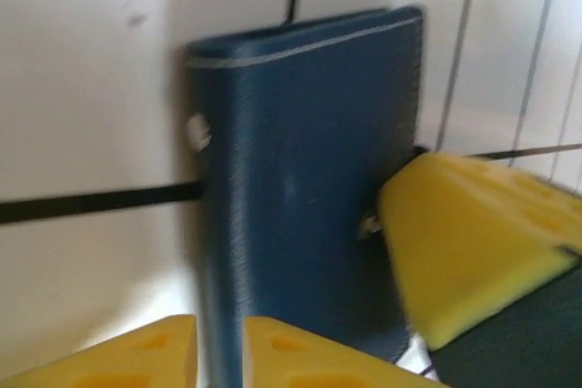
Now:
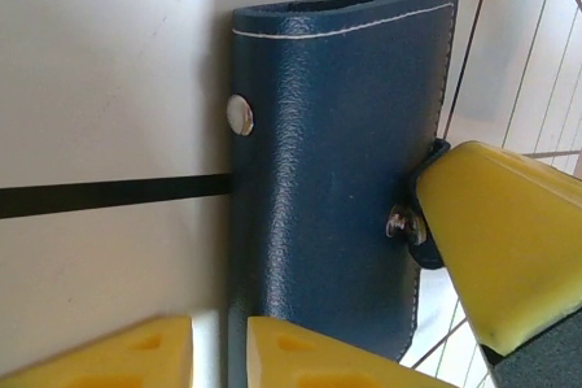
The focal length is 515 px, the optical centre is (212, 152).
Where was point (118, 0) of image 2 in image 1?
[79, 41]
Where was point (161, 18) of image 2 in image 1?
[121, 52]
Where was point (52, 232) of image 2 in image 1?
[34, 238]
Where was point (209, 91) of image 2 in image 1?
[173, 111]
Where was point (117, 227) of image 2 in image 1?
[94, 233]
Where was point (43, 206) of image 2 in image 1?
[25, 216]
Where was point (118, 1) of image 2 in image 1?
[79, 42]
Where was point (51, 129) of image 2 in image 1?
[26, 151]
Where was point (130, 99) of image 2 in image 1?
[97, 122]
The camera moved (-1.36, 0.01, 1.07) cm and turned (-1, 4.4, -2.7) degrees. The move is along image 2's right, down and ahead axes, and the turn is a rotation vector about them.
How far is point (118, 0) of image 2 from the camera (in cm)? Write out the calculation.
Match in image 1: (79, 41)
Lens distortion: small
With the camera's turn undone = (79, 41) rotated by (1, -4.4, 2.7) degrees = (41, 22)
Shift in x = 41 - 118 = -77 px
Pixels from centre = 41 - 212 = -171 px
Depth = (focal length * move right - pixels from centre * move ahead) / shift = (515 * (-1.36) - (-171) * 1.07) / (-77) = (-700.4 - (-182.97)) / (-77) = -517.43 / (-77) = 6.7 cm
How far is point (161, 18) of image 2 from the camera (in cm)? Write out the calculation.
Match in image 1: (121, 52)
Lens distortion: small
With the camera's turn undone = (121, 52) rotated by (1, -4.4, 2.7) degrees = (84, 36)
Shift in x = 84 - 161 = -77 px
Pixels from centre = 84 - 212 = -128 px
Depth = (focal length * move right - pixels from centre * move ahead) / shift = (515 * (-1.36) - (-128) * 1.07) / (-77) = (-700.4 - (-136.96)) / (-77) = -563.44 / (-77) = 7.3 cm
